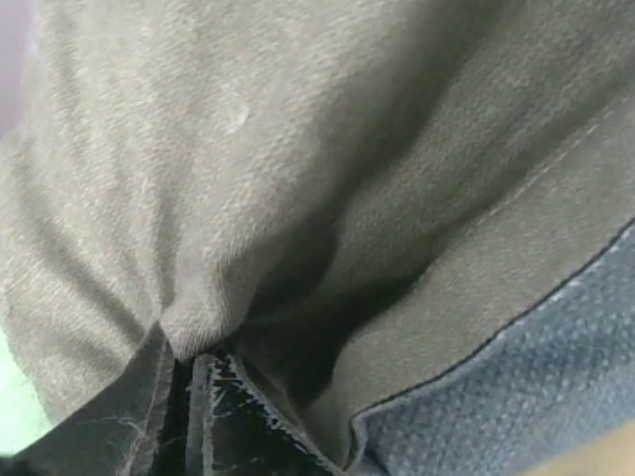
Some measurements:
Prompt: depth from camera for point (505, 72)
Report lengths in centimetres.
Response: roughly 13.8 cm

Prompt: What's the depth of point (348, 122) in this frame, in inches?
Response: roughly 5.2 in

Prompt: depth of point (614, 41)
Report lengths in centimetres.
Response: roughly 13.5 cm

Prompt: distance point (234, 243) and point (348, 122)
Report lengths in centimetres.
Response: roughly 3.1 cm

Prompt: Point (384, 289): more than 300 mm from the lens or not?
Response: no

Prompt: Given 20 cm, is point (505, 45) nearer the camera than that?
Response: yes

